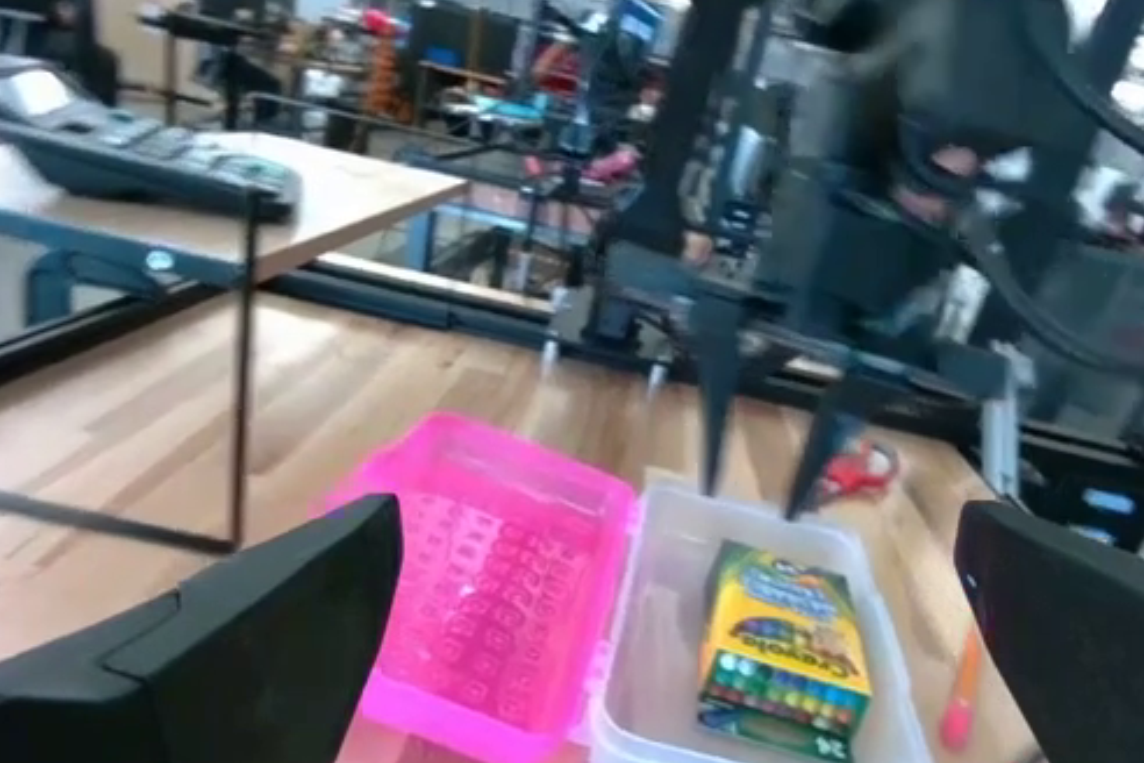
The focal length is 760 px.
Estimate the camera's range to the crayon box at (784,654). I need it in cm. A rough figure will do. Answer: 34 cm.
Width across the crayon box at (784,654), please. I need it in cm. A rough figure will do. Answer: 8 cm.
